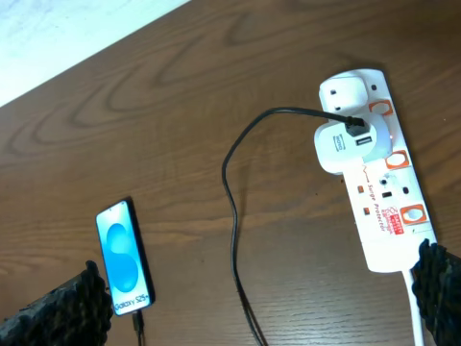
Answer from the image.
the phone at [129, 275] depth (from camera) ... 44.9 cm
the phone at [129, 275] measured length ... 15.7 cm
